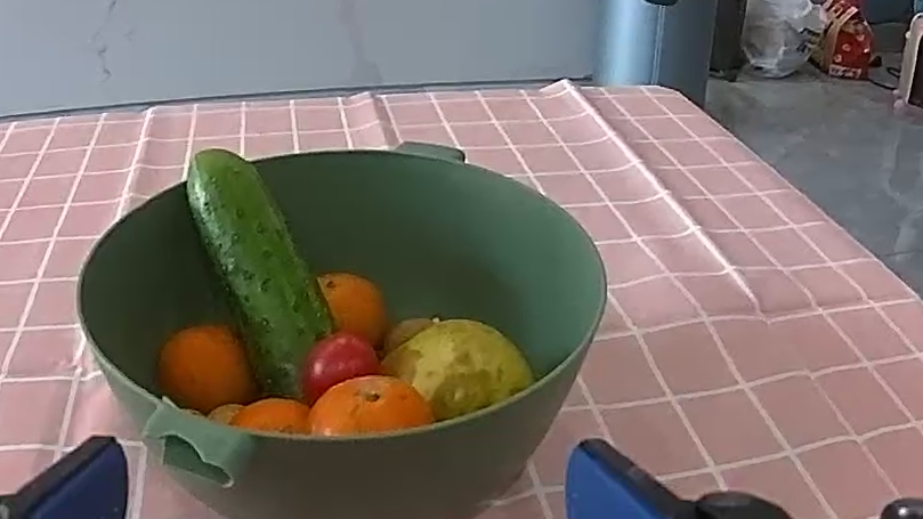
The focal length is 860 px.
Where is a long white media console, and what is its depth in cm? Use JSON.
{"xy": [136, 16], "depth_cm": 175.4}
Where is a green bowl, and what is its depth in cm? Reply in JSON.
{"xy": [512, 233], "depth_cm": 36.9}
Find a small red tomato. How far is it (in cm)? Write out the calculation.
Position in the image: (341, 361)
Edge pixels: (299, 379), (373, 346)
Span in pixels = sqrt((373 - 299)^2 + (379 - 346)^2) = 81 px
Real span ≈ 2.9 cm
Depth = focal length * real span / span in pixels = 860 * 2.9 / 81 = 30.8 cm
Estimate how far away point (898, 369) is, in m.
0.367
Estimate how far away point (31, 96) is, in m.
1.804
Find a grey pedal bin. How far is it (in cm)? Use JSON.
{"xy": [657, 5], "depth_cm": 151.2}
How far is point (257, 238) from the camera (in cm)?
34.2
